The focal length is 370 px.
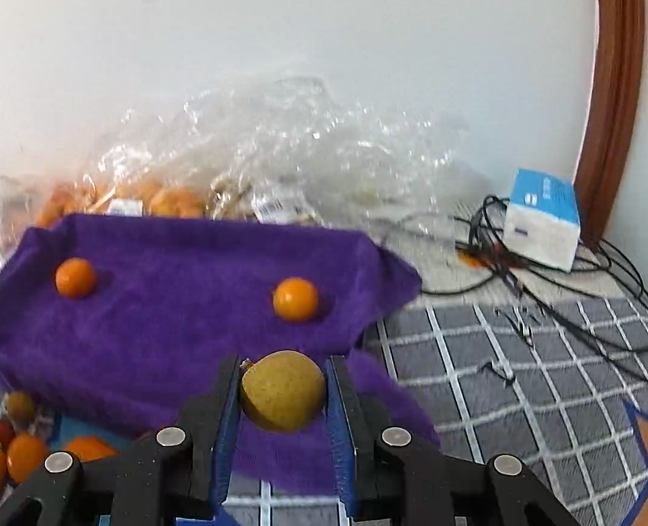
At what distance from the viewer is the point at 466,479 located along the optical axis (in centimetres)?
6.6

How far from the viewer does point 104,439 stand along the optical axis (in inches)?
7.41

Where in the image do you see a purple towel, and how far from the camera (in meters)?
(180, 344), 0.257 meters

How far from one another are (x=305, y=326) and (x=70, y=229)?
285 mm

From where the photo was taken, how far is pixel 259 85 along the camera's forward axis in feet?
1.33

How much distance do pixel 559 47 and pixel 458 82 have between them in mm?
177

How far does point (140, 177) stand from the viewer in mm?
400

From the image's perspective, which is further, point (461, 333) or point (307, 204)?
point (307, 204)

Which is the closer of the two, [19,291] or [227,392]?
[227,392]

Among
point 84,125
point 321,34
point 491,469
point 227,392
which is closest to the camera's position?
point 491,469

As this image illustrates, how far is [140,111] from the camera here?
36.0 cm

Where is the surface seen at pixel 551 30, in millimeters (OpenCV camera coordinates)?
(320, -313, 361)

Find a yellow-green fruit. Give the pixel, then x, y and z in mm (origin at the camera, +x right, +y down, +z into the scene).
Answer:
[282, 391], at (-11, 36, 99)

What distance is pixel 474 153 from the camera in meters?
0.47

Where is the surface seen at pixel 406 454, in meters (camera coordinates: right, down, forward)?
(0.018, 0.040, 0.071)

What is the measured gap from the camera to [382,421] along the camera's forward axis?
8.6 cm

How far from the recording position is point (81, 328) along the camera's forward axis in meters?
0.26

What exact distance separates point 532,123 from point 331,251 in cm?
36.4

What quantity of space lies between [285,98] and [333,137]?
0.09m
